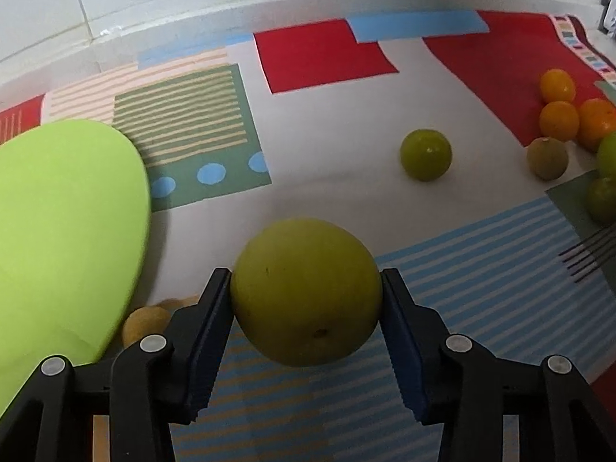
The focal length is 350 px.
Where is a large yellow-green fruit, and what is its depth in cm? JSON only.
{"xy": [307, 290], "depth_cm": 9.4}
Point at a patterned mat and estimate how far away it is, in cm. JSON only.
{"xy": [483, 273], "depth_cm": 15.4}
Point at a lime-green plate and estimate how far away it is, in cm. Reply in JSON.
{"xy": [27, 233], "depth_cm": 17.1}
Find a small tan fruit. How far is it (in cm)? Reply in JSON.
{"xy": [145, 322], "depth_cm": 12.3}
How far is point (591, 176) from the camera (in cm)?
19.2
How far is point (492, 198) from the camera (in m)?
0.18
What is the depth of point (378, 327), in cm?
14.1
